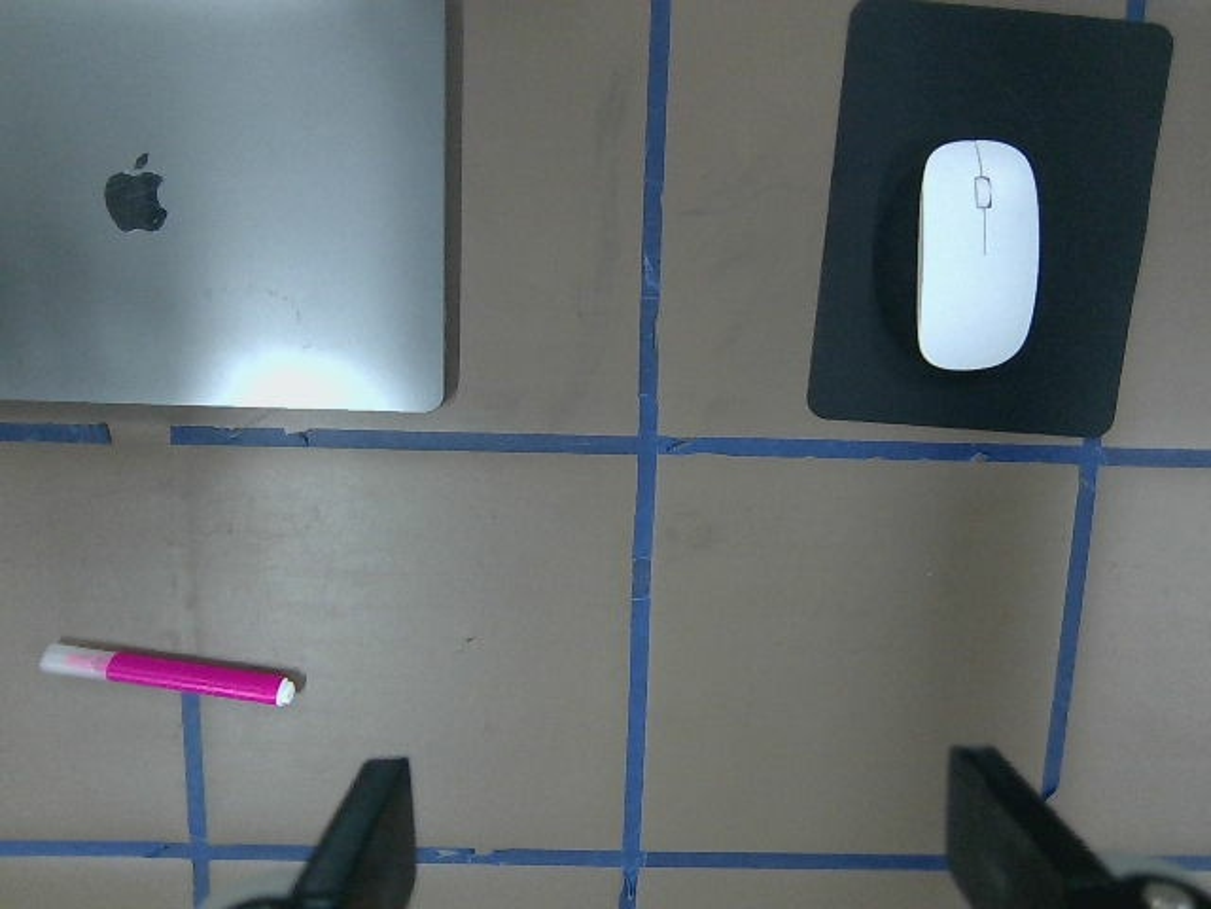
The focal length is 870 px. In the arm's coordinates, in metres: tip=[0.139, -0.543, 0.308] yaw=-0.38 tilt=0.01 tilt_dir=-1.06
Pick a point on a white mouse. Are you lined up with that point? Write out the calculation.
White mouse: at (979, 254)
Spot straight below the gripper: (631, 506)
Error right in the picture ≈ 0.169 m
Error up in the picture ≈ 0.126 m
Picture right, in the arm's axes = (cos(yaw), sin(yaw)) = (cos(-0.38), sin(-0.38)) = (0.929, -0.371)
Picture up, in the arm's axes = (-sin(yaw), cos(yaw)) = (0.371, 0.929)
Move = error right * picture right + error up * picture up = 0.169 * (0.929, -0.371) + 0.126 * (0.371, 0.929) = (0.204, 0.054) m
Target = tip + move = (0.139, -0.543) + (0.204, 0.054) = (0.343, -0.489) m
Distance to move = sqrt(0.204^2 + 0.054^2) = 0.211 m
Lined up (within 0.02 m)? 0.211 >= 0.02, so no
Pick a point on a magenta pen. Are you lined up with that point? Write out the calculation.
Magenta pen: at (169, 669)
Spot straight below the gripper: (631, 506)
Error right in the picture ≈ -0.250 m
Error up in the picture ≈ -0.085 m
Picture right, in the arm's axes = (cos(yaw), sin(yaw)) = (cos(-0.38), sin(-0.38)) = (0.929, -0.371)
Picture up, in the arm's axes = (-sin(yaw), cos(yaw)) = (0.371, 0.929)
Move = error right * picture right + error up * picture up = -0.250 * (0.929, -0.371) + (-0.085) * (0.371, 0.929) = (-0.264, 0.014) m
Target = tip + move = (0.139, -0.543) + (-0.264, 0.014) = (-0.125, -0.529) m
Distance to move = sqrt((-0.264)^2 + 0.014^2) = 0.264 m
Lined up (within 0.02 m)? 0.264 >= 0.02, so no
